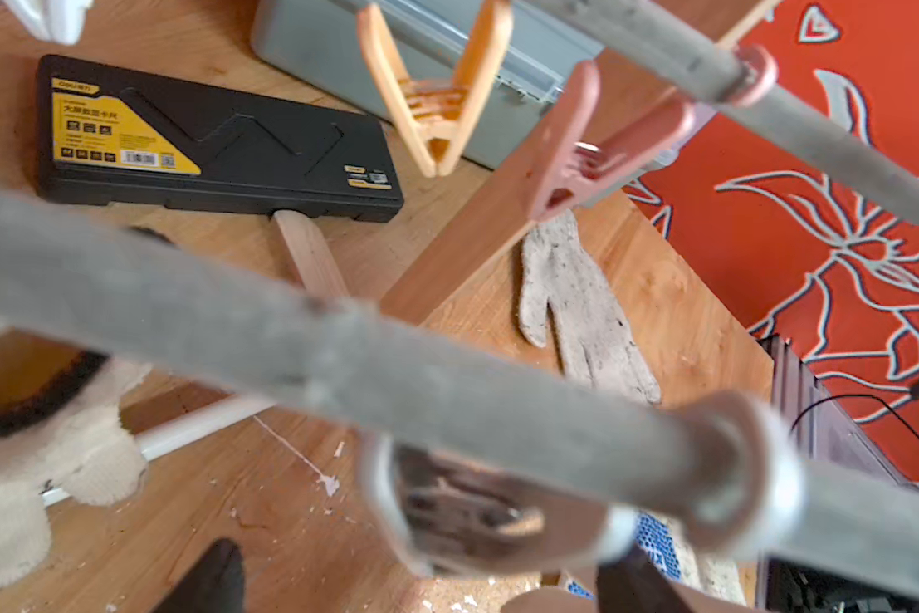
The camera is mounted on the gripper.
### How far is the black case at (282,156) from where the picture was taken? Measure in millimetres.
It's about 405 millimetres away.

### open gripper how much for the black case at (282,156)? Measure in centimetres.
Close to 8.9 centimetres.

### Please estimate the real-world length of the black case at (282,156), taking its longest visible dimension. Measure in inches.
Maybe 9.5 inches.

